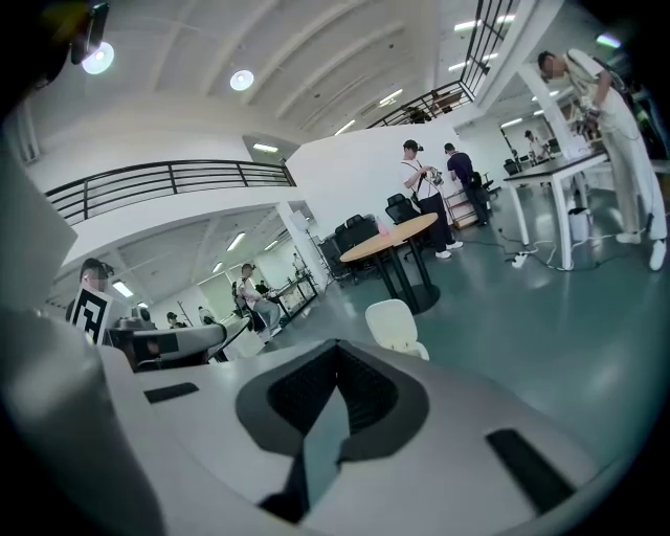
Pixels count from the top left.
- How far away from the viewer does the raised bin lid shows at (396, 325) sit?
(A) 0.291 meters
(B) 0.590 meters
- B
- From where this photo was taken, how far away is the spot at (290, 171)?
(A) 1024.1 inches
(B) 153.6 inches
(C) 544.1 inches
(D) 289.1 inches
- B
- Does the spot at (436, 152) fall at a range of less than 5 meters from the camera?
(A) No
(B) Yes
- B
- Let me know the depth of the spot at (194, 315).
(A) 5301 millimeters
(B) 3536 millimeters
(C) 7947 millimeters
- A
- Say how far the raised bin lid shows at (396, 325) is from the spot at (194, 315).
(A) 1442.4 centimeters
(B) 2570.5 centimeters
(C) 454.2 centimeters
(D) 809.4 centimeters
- D
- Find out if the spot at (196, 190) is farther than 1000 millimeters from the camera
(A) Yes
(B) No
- A
